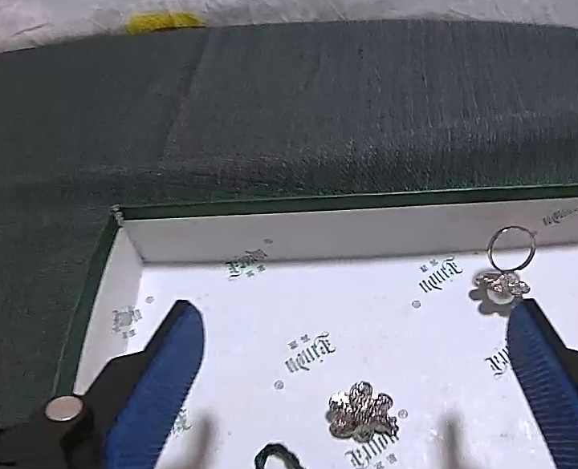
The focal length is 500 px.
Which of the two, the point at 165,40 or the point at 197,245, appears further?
the point at 165,40

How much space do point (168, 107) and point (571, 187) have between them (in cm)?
24.2

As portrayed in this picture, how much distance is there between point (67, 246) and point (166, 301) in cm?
6.8

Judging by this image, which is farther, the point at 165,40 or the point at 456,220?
the point at 165,40

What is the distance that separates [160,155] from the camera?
27.3 centimetres

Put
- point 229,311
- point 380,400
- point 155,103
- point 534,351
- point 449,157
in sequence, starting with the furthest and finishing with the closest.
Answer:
point 155,103
point 449,157
point 229,311
point 380,400
point 534,351

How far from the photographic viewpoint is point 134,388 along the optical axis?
0.288 ft

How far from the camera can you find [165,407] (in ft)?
0.32

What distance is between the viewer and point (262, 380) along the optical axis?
0.17m

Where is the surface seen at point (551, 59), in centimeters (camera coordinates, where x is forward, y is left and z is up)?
(29.4, -18.1, 12.0)

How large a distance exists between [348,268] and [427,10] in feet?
0.85

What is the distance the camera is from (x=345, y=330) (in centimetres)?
18.0

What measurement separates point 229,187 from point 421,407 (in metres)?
0.15

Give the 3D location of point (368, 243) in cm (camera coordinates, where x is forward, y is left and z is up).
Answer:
(19.0, -3.0, -0.4)

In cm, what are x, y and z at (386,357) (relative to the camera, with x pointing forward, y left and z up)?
(17.1, -3.4, -4.5)

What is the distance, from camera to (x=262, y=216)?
0.18 meters

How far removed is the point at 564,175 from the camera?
0.23 metres

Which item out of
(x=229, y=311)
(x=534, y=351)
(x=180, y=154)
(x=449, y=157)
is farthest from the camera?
(x=180, y=154)

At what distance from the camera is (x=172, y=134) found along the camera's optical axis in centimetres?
28.7

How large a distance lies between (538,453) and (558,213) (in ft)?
0.30

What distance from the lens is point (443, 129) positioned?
26.2cm

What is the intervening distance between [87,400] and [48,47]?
42.4cm

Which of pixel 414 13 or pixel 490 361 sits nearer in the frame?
pixel 490 361
